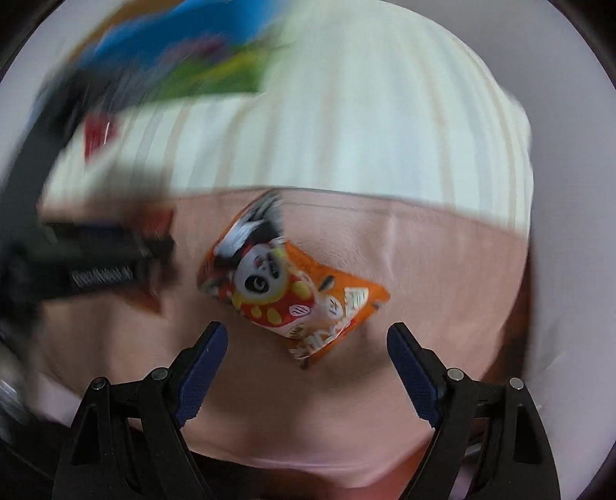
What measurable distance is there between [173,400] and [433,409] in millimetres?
85

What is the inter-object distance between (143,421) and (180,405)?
15 millimetres

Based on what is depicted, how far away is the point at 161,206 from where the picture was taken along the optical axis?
153 mm

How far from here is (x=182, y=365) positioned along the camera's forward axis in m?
0.074

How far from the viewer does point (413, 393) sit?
77mm

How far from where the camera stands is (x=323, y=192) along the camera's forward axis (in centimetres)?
14.6

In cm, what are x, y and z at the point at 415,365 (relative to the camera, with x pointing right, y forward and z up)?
(4.2, 7.8, -4.0)

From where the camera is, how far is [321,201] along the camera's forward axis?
145mm

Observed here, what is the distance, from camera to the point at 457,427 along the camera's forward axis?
43 mm

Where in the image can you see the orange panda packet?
(285, 285)

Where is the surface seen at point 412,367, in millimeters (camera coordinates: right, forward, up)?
(42, 80, -42)

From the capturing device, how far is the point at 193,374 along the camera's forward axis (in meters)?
0.072

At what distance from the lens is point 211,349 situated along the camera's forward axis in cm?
9.1
